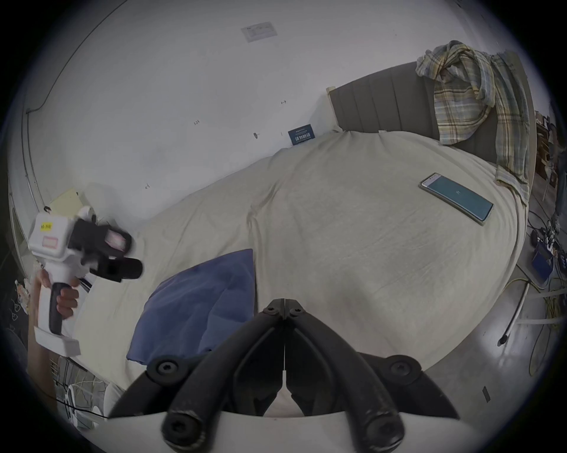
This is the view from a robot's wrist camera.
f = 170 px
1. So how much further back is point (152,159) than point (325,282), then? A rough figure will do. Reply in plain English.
It's 77 cm deeper.
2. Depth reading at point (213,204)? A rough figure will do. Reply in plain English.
Roughly 63 cm.
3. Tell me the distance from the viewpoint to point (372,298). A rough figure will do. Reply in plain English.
About 16 cm from the camera.
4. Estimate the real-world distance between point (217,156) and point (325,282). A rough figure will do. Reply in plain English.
About 117 cm apart.
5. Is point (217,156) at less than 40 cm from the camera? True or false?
False.
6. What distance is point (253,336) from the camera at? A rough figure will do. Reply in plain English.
Depth: 6 cm.
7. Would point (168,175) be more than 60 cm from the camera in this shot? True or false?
True.
